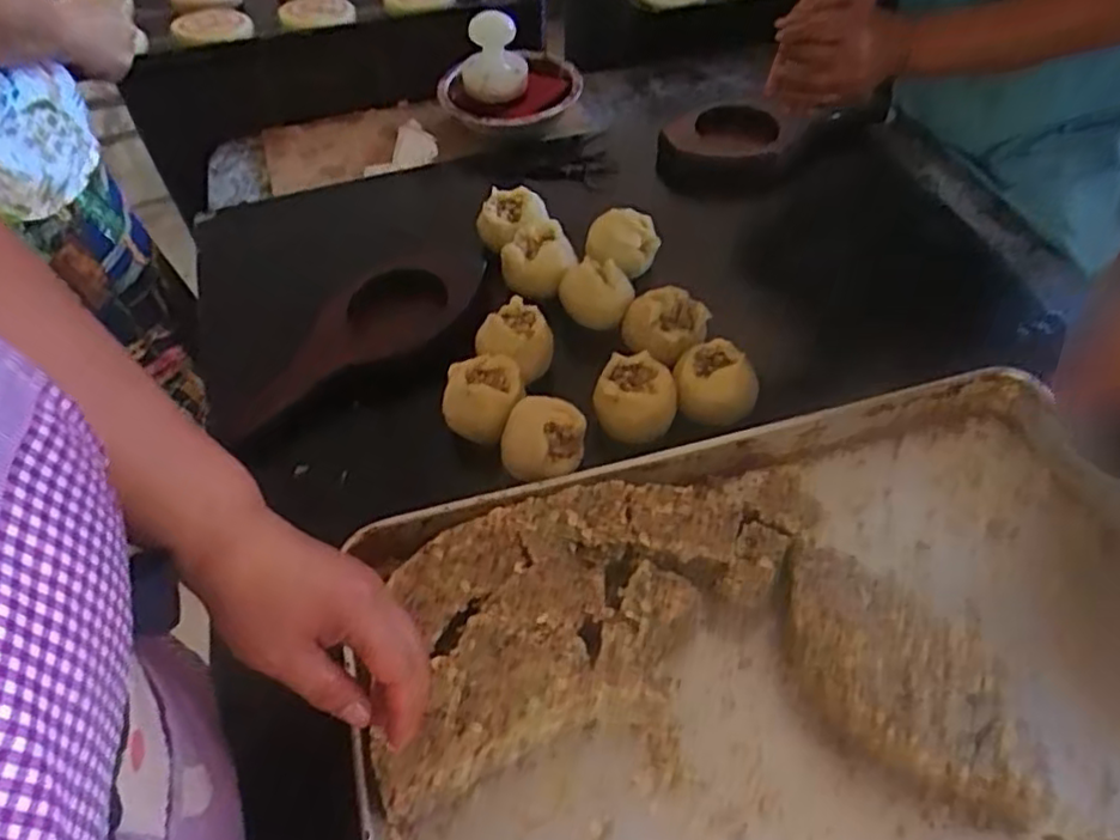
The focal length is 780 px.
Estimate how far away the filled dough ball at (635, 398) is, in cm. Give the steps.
Endpoints: (635, 353), (635, 445)
Actual size ≈ 8.2 cm
Apparent size = 445 - 353 = 92 px
Distance from the camera = focal length * actual size / apparent size = 780 * 8.2 / 92 = 69.5 cm
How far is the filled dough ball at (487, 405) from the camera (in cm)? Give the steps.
Endpoints: (483, 354), (483, 445)
Actual size ≈ 8.1 cm
Apparent size = 445 - 354 = 91 px
Distance from the camera = focal length * actual size / apparent size = 780 * 8.1 / 91 = 69.4 cm
